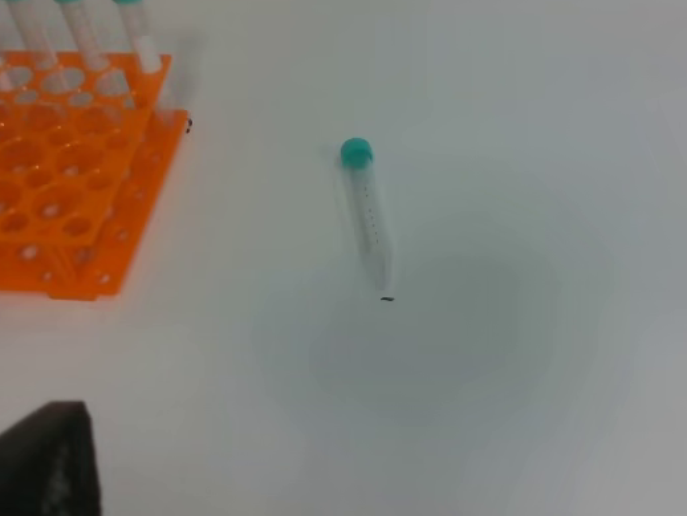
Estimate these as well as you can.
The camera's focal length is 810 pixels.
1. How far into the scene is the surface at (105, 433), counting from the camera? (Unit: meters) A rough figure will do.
0.43 meters.
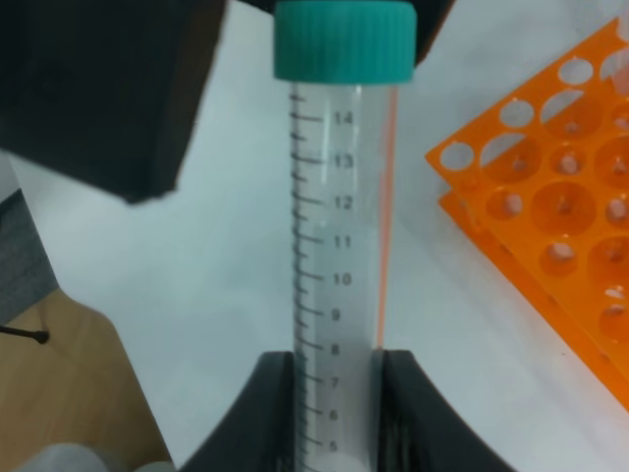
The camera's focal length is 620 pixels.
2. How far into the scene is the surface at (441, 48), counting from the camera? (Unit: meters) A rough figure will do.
0.40 meters.
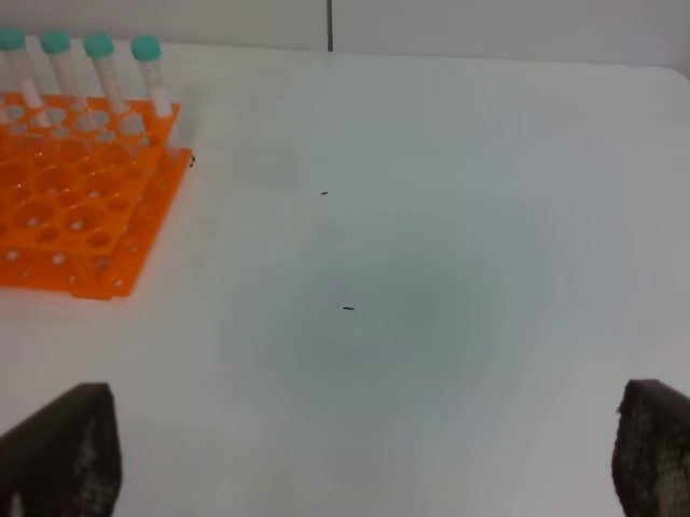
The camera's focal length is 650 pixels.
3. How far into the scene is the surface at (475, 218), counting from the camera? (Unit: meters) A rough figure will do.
0.54 meters.
